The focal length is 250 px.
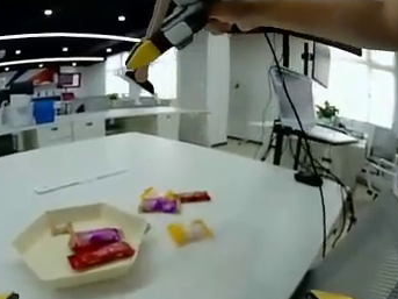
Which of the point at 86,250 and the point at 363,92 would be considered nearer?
the point at 86,250

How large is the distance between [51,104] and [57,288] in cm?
249.4

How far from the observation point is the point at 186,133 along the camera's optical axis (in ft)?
15.605

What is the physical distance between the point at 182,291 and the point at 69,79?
5.748m

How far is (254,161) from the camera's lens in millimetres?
914

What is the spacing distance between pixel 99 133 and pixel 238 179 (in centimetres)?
221.3

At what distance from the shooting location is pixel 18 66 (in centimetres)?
516.1

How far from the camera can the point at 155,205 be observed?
47.3 centimetres

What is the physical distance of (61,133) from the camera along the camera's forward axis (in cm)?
223.1

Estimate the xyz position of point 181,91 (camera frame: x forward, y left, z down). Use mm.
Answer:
(4899, 327, -1182)

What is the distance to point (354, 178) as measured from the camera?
6.915 feet

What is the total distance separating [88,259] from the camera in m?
0.280

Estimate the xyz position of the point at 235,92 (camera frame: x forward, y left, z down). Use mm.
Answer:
(5396, -821, -1282)

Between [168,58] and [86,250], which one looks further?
[168,58]

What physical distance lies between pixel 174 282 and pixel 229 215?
0.222m

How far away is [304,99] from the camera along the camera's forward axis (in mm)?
1128

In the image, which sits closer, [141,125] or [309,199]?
[309,199]
